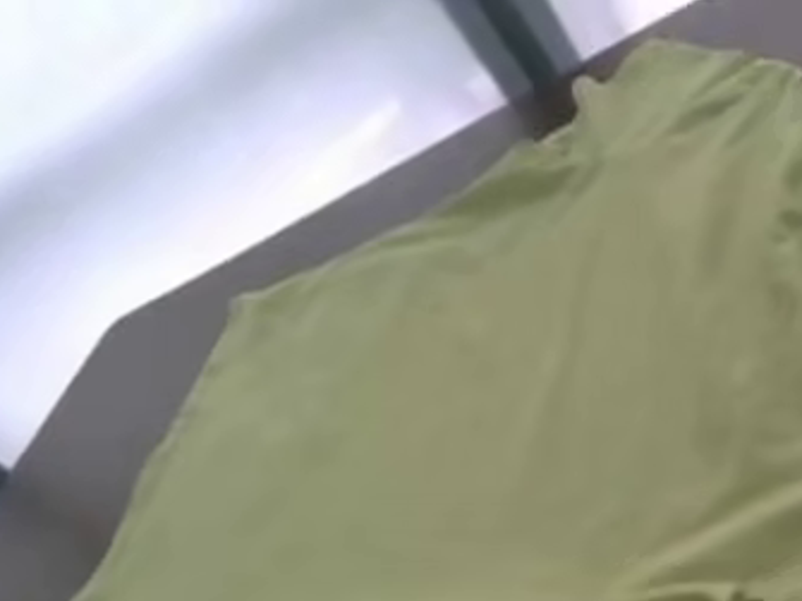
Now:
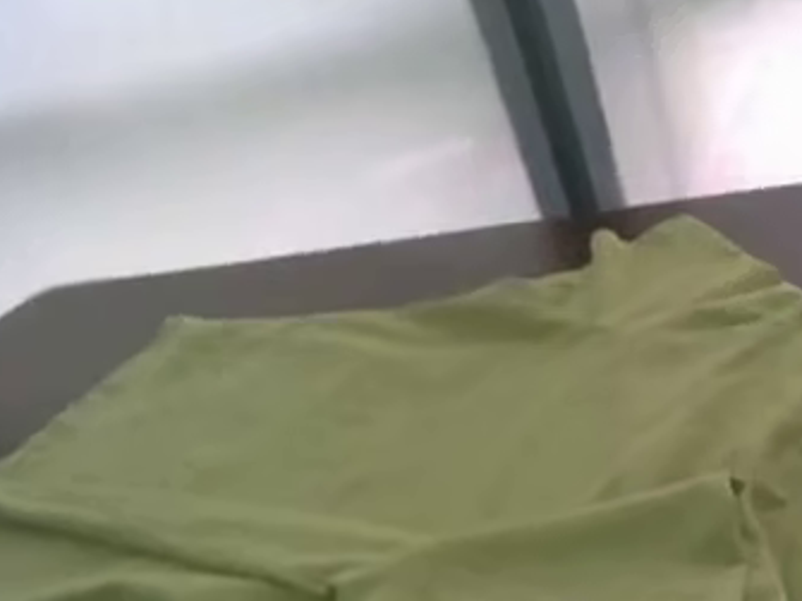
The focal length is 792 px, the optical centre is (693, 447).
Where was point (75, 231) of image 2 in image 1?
[110, 269]
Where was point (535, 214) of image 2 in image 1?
[502, 100]
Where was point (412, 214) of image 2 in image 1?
[395, 145]
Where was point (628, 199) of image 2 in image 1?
[581, 54]
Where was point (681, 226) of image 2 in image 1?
[646, 50]
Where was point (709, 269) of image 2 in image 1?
[686, 74]
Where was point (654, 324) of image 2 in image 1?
[654, 137]
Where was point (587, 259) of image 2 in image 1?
[574, 110]
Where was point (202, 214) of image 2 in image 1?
[211, 213]
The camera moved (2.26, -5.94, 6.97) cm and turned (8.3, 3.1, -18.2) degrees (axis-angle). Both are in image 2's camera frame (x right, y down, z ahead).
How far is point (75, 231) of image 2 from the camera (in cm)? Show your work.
Match in image 1: (110, 269)
Lens distortion: too large to triangulate
Estimated depth ≈ 94.6 cm
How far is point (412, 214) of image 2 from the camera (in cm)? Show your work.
Match in image 1: (395, 145)
Lens distortion: small
With the camera's turn undone = (395, 145) rotated by (-8.3, -3.1, 18.2) degrees = (451, 184)
Shift in x = 451 − 412 = 39 px
Pixels from centre = 451 − 693 = -242 px
Depth = (focal length × move right − pixels from centre × move ahead) / shift = (792 × 2.26 − (-242) × 6.97) / 39 = (1789.92 − (-1686.74)) / 39 = 3476.66 / 39 = 89.1 cm
